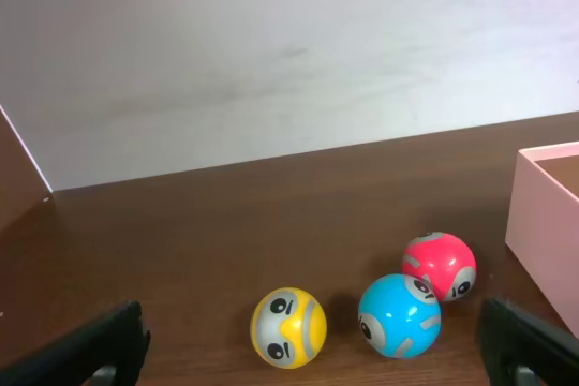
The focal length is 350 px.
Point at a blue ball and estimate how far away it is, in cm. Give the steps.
Location: (398, 316)
Edges: (358, 316), (440, 316)
Span in pixels = 440 - 358 = 82 px
Real span ≈ 5.6 cm
Depth = focal length * real span / span in pixels = 350 * 5.6 / 82 = 23.9 cm
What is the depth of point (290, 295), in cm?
25.5
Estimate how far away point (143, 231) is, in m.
0.490
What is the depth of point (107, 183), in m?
0.673
